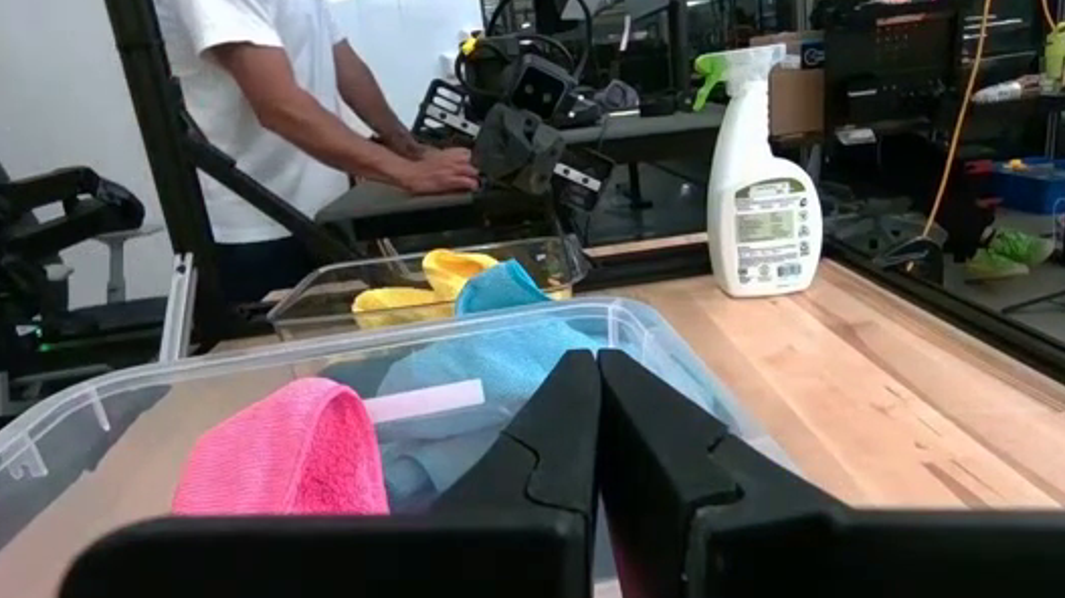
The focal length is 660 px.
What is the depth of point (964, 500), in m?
0.36
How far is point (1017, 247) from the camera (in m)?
3.09
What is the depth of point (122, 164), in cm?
288.0
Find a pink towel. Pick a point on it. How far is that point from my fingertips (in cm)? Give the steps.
Where the fingertips would meet: at (601, 378), depth ~ 10.9 cm
Pink towel: at (281, 459), depth ~ 24.1 cm
Forward = object depth - fingertip depth = 24.1 - 10.9 = 13.2 cm
Right of the fingertips ~ -10.5 cm
Down from the fingertips ~ 5.3 cm
Distance = sqrt(forward**2 + right**2 + down**2) = sqrt(13.2**2 + (-10.5)**2 + 5.3**2) = 17.7 cm
